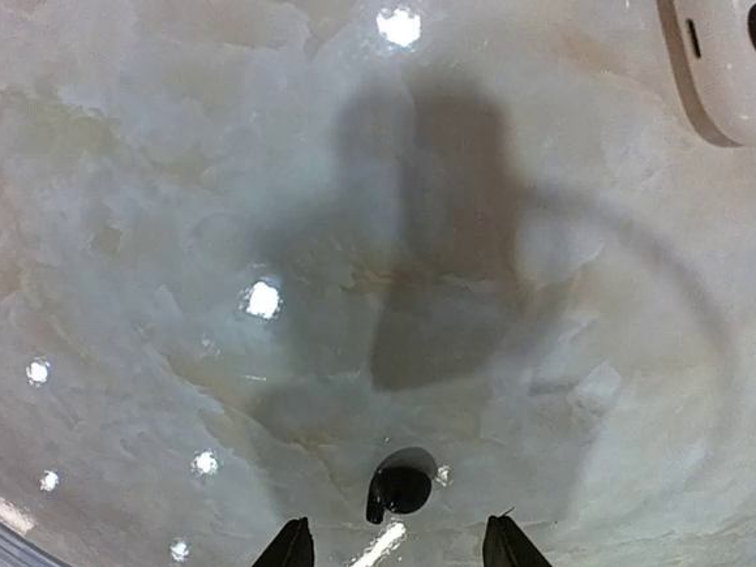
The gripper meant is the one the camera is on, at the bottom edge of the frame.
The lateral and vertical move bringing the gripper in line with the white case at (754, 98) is 7.3 cm right and 10.0 cm up.
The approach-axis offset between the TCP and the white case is 1.2 cm.
